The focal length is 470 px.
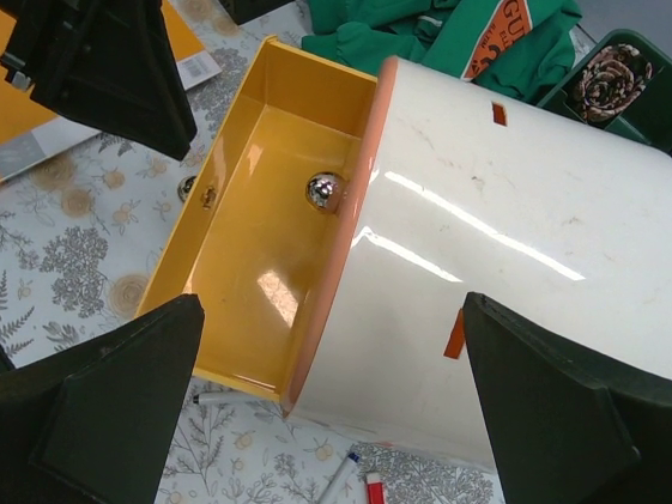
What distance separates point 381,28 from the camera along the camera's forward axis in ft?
1.684

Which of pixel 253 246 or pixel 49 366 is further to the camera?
pixel 253 246

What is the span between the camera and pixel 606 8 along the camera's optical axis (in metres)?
0.555

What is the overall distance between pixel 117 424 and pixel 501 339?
0.088 metres

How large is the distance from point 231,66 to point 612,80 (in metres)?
0.403

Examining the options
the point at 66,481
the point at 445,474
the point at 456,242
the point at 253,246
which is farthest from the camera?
the point at 445,474

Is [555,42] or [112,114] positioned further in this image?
[555,42]

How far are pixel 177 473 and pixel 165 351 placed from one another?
1.059 feet

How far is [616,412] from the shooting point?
69 mm

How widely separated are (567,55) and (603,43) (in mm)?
34

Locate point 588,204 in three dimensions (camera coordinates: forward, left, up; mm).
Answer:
(217, -117, 22)

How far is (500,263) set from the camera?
205mm

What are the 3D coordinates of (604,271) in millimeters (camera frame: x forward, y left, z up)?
(208, -119, -8)

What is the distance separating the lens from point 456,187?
0.208 meters

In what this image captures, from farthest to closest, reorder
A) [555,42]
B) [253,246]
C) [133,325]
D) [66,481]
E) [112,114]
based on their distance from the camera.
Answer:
[555,42] → [253,246] → [112,114] → [133,325] → [66,481]

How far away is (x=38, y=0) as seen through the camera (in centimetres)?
21.3

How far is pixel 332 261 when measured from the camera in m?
0.200

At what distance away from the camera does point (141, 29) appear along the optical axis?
236mm

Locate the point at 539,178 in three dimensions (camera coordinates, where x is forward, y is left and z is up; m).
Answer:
(0.217, -0.094, 0.034)

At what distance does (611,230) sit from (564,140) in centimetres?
5.0

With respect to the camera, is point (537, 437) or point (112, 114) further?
point (112, 114)

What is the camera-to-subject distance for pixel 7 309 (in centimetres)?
40.3

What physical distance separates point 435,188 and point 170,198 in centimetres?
31.7
